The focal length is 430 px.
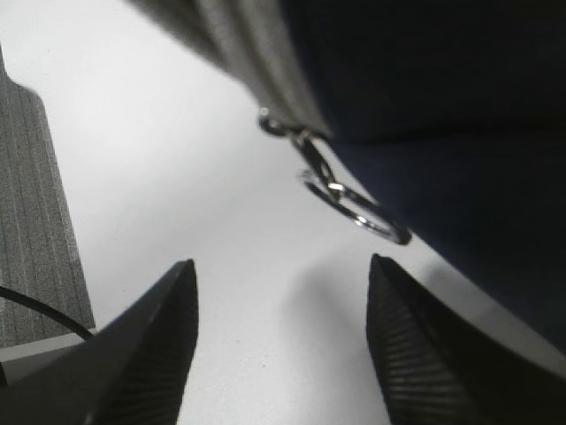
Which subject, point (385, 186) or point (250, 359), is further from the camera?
point (250, 359)

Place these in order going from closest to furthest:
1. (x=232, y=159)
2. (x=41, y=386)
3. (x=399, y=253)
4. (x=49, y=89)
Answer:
(x=41, y=386) → (x=399, y=253) → (x=232, y=159) → (x=49, y=89)

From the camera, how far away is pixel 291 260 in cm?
17.6

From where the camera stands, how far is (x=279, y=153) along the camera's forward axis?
197 millimetres

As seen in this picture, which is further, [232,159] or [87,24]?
[87,24]

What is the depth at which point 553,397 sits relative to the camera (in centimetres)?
6.1

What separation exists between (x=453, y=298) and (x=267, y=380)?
7.4 centimetres

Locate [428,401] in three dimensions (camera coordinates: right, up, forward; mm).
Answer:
(25, -36, 77)

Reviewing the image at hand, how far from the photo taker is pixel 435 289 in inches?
5.92

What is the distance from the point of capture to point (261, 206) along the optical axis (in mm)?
191

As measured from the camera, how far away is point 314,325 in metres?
0.16

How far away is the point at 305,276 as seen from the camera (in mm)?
171

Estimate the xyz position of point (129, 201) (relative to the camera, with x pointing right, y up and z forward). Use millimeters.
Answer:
(-81, -3, 225)

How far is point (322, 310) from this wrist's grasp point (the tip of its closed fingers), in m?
0.05

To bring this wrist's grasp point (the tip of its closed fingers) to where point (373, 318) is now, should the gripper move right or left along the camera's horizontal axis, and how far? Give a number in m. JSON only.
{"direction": "right", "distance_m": 0.024}

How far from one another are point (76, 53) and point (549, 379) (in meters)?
0.32

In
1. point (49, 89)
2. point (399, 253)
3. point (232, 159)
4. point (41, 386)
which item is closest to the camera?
point (41, 386)

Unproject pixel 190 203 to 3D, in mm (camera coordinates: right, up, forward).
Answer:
(-45, -3, 208)

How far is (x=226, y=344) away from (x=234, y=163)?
0.08 metres

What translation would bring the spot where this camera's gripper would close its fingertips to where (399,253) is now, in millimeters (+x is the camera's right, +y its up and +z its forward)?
(43, 4, 38)

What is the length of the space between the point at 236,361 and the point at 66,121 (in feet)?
0.62

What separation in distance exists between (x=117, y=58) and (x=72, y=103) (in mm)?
40

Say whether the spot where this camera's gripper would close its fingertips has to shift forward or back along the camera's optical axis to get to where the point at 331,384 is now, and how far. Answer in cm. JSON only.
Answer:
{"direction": "forward", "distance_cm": 3.3}

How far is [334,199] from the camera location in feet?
0.58

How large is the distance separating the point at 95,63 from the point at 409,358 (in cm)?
27.0

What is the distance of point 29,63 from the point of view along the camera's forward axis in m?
0.31

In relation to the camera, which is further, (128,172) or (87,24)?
(87,24)
